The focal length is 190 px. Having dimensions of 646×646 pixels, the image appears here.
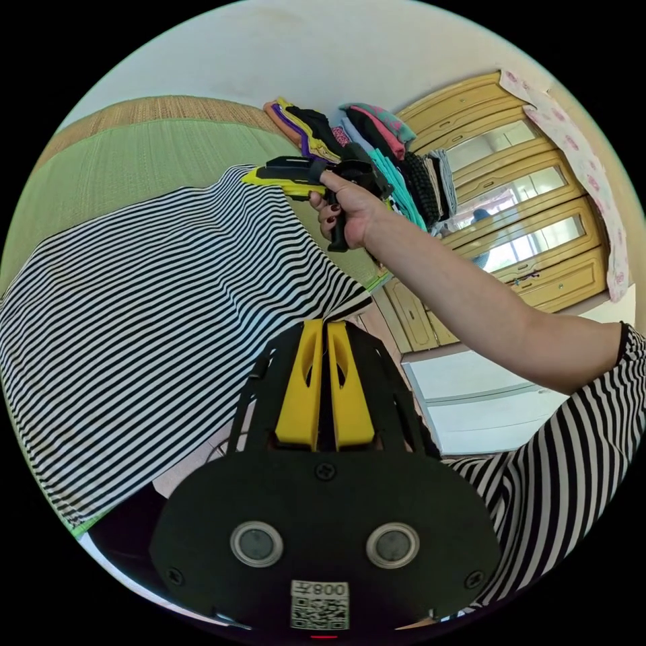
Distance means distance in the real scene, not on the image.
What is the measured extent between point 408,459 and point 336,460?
0.90 inches

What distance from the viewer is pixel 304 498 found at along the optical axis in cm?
4.0

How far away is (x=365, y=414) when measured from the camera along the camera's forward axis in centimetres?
6.9

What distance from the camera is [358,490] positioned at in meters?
0.042

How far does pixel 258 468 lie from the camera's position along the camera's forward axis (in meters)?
0.047

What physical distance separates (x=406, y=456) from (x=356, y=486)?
0.061 ft

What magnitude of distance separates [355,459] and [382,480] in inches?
0.42

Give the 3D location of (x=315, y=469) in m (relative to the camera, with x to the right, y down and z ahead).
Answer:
(-0.003, 0.042, 0.048)

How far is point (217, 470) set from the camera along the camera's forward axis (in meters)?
0.044

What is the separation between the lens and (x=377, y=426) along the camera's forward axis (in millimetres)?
65

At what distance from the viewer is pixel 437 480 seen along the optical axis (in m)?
0.041

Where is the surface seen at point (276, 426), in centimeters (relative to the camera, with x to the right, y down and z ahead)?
(-1.8, 3.7, 6.5)

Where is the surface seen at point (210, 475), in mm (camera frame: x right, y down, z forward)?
(-36, 46, 42)

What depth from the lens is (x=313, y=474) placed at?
4.6 cm

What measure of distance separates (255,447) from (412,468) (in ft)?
0.176

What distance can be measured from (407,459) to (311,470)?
0.099ft

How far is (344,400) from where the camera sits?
0.075 m
